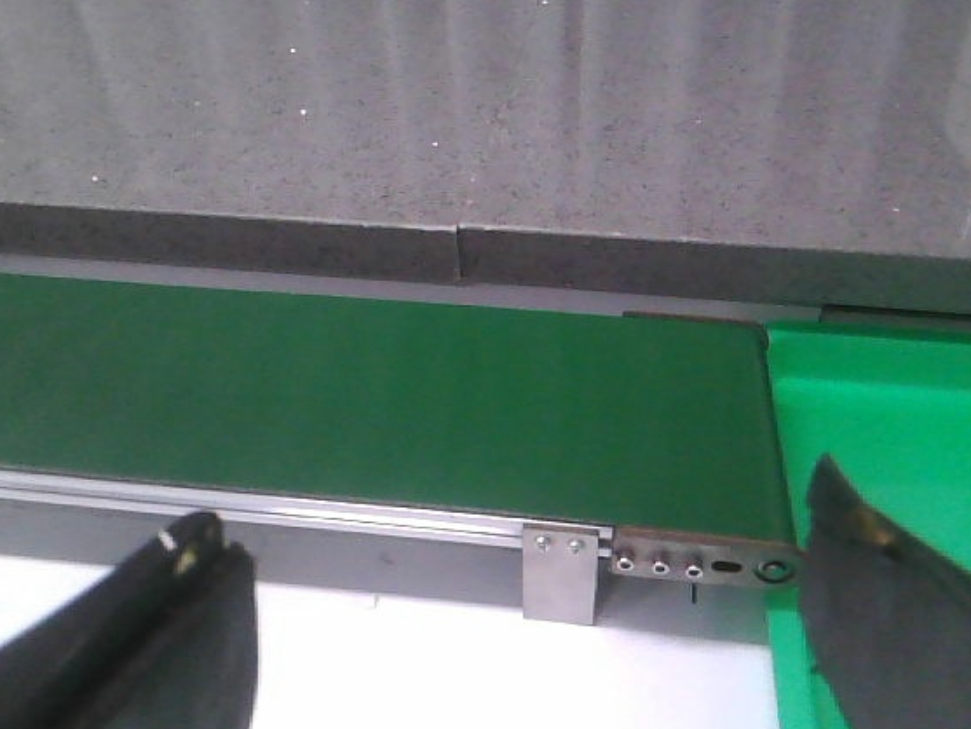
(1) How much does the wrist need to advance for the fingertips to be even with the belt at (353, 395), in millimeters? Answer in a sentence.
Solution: Only counting the approach direction, the belt at (353, 395) is forward of the fingertip plane by 301 millimeters.
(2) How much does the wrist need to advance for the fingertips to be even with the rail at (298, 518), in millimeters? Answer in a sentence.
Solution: Only counting the approach direction, the rail at (298, 518) is forward of the fingertip plane by 238 millimeters.
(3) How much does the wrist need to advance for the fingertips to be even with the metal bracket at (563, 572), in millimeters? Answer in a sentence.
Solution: Only counting the approach direction, the metal bracket at (563, 572) is forward of the fingertip plane by 228 millimeters.
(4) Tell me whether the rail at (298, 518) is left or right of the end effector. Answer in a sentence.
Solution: For alignment with the rail at (298, 518), the direction of travel is left.
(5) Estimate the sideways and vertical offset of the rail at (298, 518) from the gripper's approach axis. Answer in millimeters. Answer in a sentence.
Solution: The alignment correction needed for the rail at (298, 518) in gripper coordinates is 98 millimeters to the left and 147 millimeters down.
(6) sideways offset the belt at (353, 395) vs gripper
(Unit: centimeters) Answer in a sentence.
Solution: To line the gripper up with the belt at (353, 395), it needs to move 8.2 centimeters to the left.
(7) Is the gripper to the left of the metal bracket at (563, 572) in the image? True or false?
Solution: true
